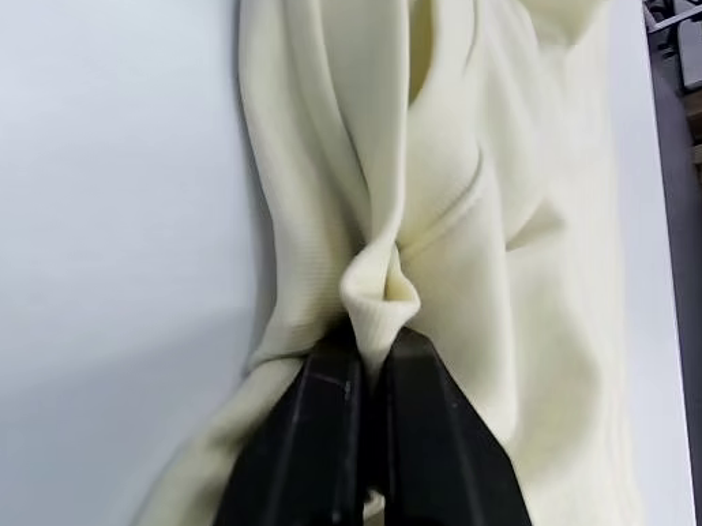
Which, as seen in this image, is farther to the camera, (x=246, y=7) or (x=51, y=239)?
(x=246, y=7)

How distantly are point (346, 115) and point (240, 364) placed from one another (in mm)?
56

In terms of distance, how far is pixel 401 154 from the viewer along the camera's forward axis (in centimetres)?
8.9

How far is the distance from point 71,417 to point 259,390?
1.14 inches

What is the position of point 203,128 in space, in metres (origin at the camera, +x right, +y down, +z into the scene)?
(-0.029, -0.026, 0.087)

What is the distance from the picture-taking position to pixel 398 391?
0.064 m

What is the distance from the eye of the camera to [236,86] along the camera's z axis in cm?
9.3

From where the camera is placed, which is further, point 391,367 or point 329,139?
point 329,139

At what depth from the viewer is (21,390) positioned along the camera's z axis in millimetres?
62

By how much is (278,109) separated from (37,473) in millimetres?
77

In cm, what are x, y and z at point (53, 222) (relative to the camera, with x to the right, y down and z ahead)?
(-4.7, -0.6, 6.9)

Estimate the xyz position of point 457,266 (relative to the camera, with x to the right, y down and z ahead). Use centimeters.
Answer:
(2.4, 0.1, 9.1)

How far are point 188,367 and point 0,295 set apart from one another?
2.9 centimetres

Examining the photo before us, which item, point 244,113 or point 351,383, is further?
point 244,113

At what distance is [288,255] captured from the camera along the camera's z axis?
8.6cm

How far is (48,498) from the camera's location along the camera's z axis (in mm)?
62

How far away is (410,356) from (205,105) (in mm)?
64

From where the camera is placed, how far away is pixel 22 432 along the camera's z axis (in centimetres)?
6.1

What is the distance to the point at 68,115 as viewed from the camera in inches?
2.92

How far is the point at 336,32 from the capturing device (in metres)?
0.095

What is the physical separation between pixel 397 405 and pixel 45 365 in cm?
5.4
